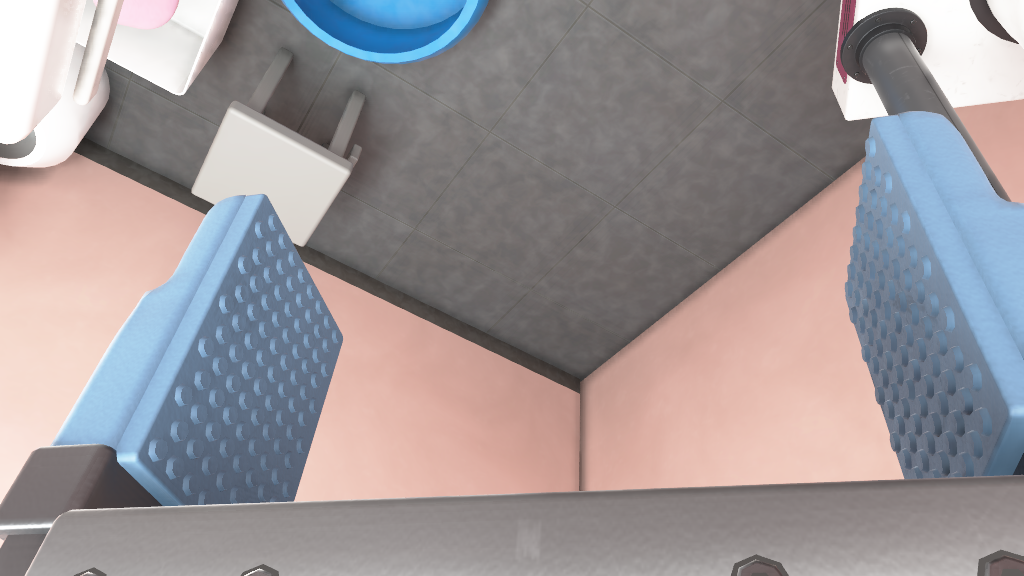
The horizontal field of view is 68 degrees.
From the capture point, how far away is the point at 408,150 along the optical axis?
1850 mm

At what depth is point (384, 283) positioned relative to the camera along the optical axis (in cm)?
218.9

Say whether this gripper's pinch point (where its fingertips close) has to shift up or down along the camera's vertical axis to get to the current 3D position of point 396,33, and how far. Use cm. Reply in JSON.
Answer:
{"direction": "up", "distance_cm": 53.6}

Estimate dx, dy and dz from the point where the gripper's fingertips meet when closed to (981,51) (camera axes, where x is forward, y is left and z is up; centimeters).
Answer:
(71.9, -52.1, 25.9)

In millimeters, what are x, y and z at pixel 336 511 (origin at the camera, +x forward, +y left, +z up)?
(71, 17, -21)

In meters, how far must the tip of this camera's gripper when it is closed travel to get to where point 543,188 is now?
1.790

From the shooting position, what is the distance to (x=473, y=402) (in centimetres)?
212.1

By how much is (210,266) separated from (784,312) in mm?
1790

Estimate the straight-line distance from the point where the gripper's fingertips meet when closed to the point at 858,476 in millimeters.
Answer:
1462

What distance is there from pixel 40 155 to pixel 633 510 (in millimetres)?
1907

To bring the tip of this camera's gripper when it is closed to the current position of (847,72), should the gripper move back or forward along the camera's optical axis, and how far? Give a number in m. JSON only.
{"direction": "forward", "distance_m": 0.742}

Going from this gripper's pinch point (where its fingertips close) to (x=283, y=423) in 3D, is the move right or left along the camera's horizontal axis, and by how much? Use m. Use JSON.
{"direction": "left", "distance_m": 0.047}

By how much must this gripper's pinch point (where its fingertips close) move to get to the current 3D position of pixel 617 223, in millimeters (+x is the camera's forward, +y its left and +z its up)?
(1836, -266, 161)

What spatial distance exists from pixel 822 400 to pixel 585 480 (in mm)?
817

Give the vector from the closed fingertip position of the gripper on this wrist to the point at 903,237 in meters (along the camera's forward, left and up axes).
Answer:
(-0.032, -0.043, -0.001)

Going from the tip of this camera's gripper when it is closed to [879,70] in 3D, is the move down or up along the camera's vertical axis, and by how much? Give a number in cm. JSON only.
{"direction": "up", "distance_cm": 22.3}

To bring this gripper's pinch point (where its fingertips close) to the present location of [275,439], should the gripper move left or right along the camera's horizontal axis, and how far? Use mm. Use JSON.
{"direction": "left", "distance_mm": 47}

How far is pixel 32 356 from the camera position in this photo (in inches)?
59.93

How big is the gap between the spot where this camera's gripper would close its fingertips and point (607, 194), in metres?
1.801

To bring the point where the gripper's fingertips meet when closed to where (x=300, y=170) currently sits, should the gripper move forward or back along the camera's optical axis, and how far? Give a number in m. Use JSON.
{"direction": "forward", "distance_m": 1.396}
